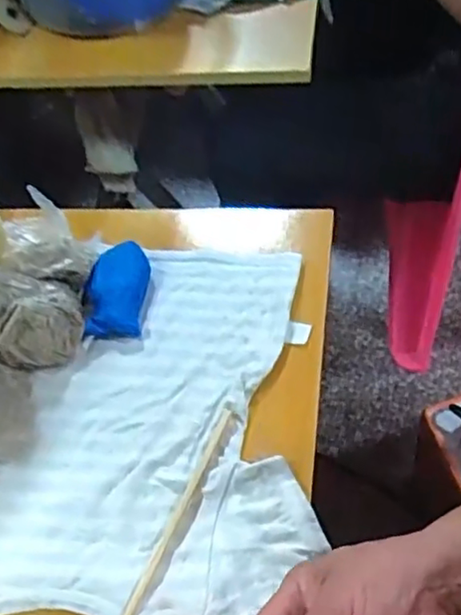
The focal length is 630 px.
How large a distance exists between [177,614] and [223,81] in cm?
50.3

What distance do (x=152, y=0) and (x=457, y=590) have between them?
649 mm

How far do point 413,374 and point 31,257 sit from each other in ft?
2.23

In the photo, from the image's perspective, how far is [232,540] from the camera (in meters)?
0.41

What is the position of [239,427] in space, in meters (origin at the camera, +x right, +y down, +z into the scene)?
(0.008, 0.089, 0.462)

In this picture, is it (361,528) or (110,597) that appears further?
(361,528)

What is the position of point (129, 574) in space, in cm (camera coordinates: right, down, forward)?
(-6.7, 17.7, 40.9)

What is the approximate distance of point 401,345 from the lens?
104.0 cm

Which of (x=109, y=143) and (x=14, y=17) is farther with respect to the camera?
(x=109, y=143)

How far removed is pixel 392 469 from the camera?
968mm

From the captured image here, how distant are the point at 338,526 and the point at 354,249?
544mm

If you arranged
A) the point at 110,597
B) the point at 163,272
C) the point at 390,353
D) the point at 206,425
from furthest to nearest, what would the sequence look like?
the point at 390,353
the point at 163,272
the point at 206,425
the point at 110,597

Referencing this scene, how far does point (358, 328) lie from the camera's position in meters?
1.12

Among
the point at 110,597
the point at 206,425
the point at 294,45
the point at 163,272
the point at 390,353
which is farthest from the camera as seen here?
the point at 390,353

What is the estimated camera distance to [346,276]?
1208mm

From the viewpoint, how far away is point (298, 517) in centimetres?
40.8

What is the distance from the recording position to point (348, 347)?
3.607 feet

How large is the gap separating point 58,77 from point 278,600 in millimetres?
562

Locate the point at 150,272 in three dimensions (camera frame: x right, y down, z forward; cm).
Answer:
(-6.5, -2.6, 57.2)

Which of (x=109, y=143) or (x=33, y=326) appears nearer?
(x=33, y=326)

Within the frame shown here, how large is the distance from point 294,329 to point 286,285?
4.2cm

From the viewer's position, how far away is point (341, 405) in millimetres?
1017

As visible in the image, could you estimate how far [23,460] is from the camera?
0.48 meters
